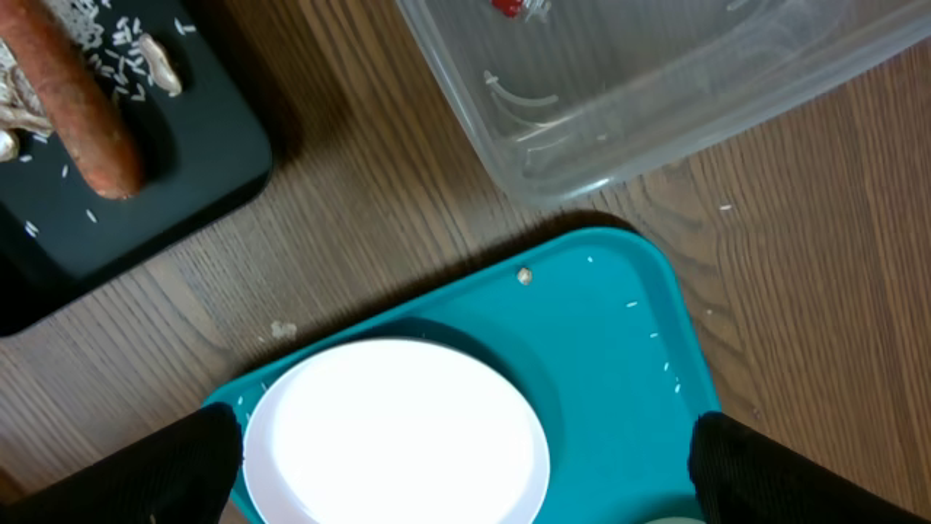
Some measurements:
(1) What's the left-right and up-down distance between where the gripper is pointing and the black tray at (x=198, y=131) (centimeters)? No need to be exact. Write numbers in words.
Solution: Left fourteen centimetres and up three centimetres.
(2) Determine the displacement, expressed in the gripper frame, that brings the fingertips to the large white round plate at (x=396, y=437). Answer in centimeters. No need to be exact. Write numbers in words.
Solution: Left four centimetres, down sixteen centimetres and forward fifteen centimetres.
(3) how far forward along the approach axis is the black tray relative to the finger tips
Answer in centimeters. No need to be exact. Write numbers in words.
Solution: Seventeen centimetres.
